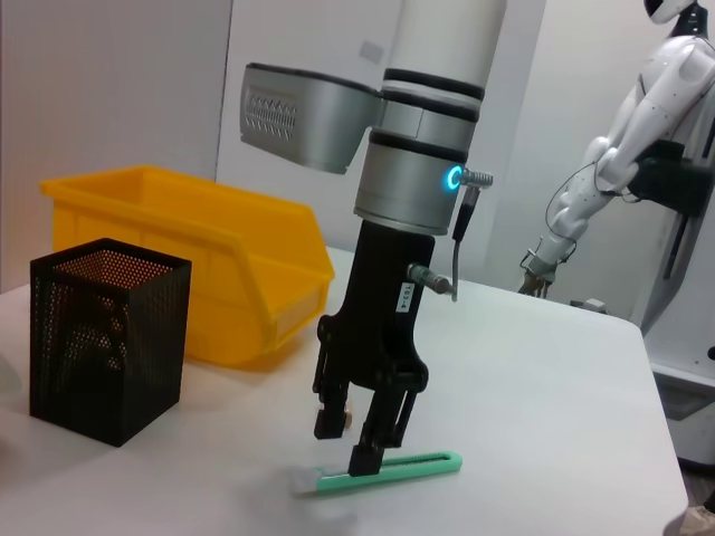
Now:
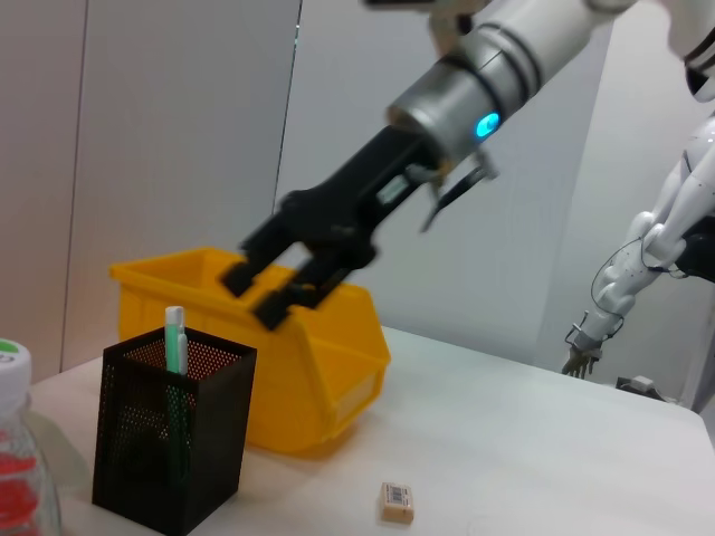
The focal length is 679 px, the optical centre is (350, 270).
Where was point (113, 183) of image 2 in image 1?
[42, 97]
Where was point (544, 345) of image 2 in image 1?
[502, 272]
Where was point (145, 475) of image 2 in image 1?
[81, 385]
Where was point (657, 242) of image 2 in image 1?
[610, 167]
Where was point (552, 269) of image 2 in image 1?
[500, 188]
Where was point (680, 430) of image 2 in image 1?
[617, 340]
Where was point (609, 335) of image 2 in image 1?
[562, 259]
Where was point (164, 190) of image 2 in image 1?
[99, 106]
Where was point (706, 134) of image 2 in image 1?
[662, 56]
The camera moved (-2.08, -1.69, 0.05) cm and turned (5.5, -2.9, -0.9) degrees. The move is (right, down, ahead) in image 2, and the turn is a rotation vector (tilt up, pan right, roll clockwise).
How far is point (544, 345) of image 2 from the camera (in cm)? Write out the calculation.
Match in image 1: (502, 272)
Lens distortion: small
Without the rotation = (502, 272) rotated by (-5.5, 2.9, 0.9) degrees = (539, 341)
Parallax in x = 539 − 544 = -5 px, too small to triangulate
Depth ≈ 267.3 cm
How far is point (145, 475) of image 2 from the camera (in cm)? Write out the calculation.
Match in image 1: (81, 385)
Lens distortion: small
Without the rotation = (81, 385) rotated by (-5.5, 2.9, 0.9) degrees = (113, 447)
Parallax in x = 113 − 145 = -32 px
Pixels from centre = 113 − 350 = -237 px
Depth = (focal length × move right − pixels from centre × move ahead) ÷ parallax = (679 × (-2.08) − (-237) × 0.05) ÷ (-32) = (-1412.32 − (-11.85)) ÷ (-32) = -1400.47 ÷ (-32) = 43.8 cm
